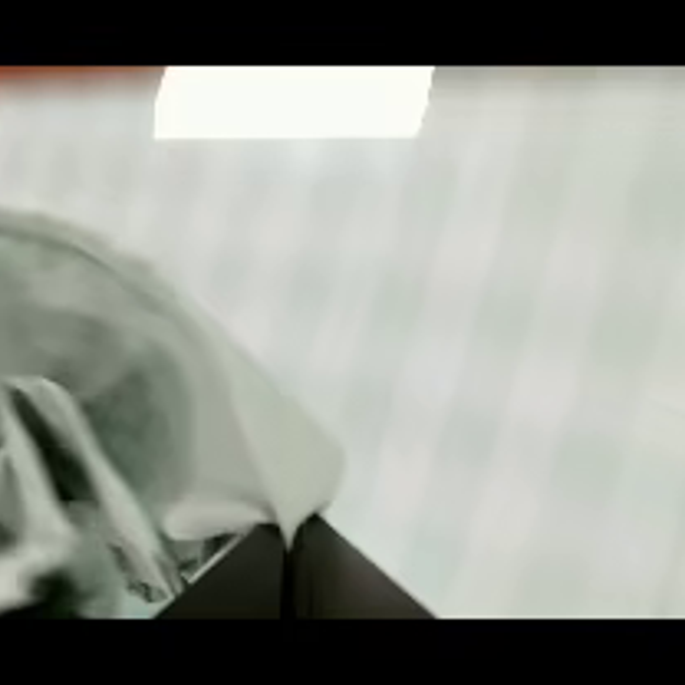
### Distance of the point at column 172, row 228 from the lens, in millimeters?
approximately 621 mm

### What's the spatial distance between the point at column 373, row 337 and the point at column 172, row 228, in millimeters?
approximately 206 mm

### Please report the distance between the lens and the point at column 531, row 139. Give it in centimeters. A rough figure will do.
approximately 50 cm

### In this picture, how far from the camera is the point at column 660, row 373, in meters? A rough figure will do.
approximately 0.45 m

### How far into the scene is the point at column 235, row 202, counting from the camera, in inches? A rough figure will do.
approximately 24 in

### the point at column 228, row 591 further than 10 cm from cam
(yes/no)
yes

